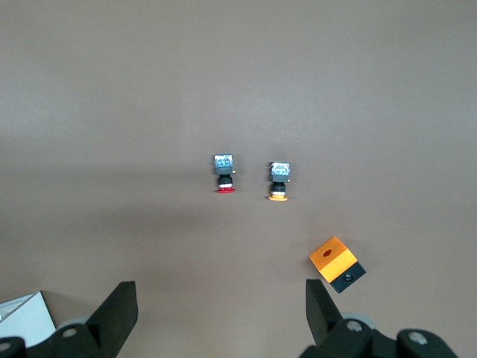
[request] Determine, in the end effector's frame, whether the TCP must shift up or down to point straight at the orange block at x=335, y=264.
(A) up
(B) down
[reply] B
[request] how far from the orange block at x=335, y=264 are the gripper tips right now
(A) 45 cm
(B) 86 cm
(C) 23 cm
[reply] A
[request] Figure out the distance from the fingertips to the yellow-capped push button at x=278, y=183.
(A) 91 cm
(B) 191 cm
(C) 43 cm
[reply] C
